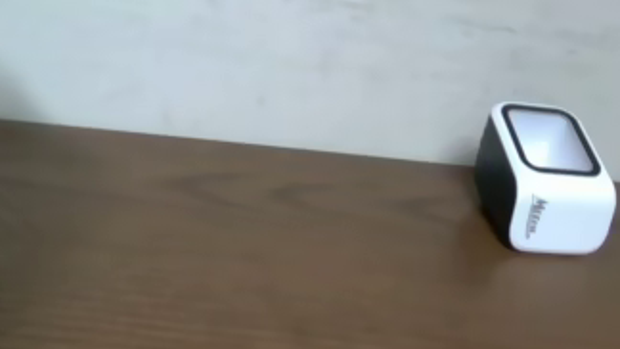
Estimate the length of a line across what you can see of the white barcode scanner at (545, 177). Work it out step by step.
True size ≈ 12.8 cm
Opposite edges: (539, 252), (552, 107)
Apparent size = √((552 - 539)² + (252 - 107)²) = 146 px
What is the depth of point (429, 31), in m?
0.57
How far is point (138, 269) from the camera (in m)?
0.42
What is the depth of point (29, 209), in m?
0.46
